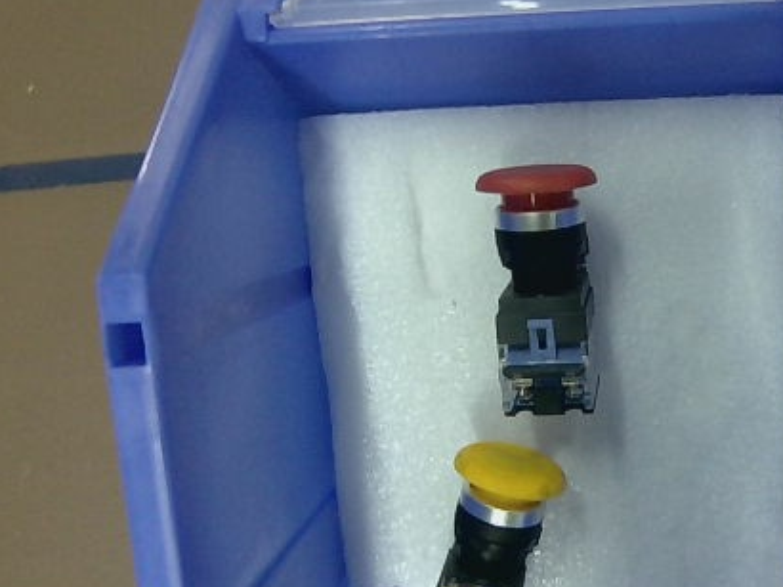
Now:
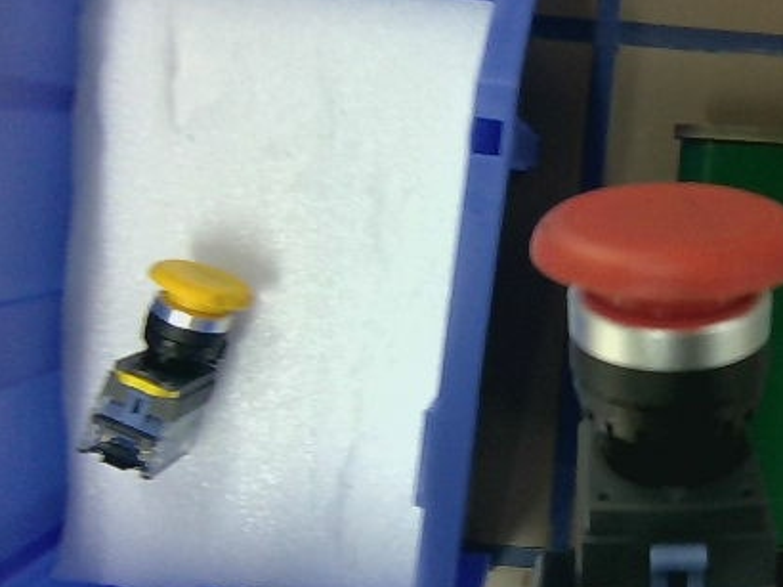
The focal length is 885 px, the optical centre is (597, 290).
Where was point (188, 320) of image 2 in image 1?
[509, 517]
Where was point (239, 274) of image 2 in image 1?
[533, 446]
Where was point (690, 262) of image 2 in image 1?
out of view
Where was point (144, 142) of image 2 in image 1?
[402, 318]
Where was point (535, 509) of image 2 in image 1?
out of view
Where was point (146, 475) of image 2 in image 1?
out of view
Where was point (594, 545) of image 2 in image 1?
moved
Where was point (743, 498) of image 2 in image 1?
moved
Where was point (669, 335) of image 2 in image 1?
out of view
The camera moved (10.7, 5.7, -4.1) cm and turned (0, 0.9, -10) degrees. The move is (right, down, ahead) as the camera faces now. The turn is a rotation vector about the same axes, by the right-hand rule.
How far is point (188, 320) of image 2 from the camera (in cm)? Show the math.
In image 1: (509, 517)
Lens distortion: small
Without the rotation = (509, 517) rotated by (0, -0.9, 10) degrees = (457, 497)
Disparity in x = 457 - 188 = 269 px
Pixels from centre = 457 - 597 = -140 px
Depth = (focal length · move right - pixels from centre · move ahead) / disparity = (885 · 10.7 - (-140) · (-4.1)) / 269 = (9469.5 - 574) / 269 = 8895.5 / 269 = 33.1 cm
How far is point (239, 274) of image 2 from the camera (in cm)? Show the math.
In image 1: (533, 446)
Lens distortion: small
Without the rotation = (533, 446) rotated by (0, -0.9, 10) degrees = (493, 432)
Disparity in x = 493 - 239 = 254 px
Pixels from centre = 493 - 597 = -104 px
Depth = (focal length · move right - pixels from centre · move ahead) / disparity = (885 · 10.7 - (-104) · (-4.1)) / 254 = (9469.5 - 426.4) / 254 = 9043.1 / 254 = 35.6 cm
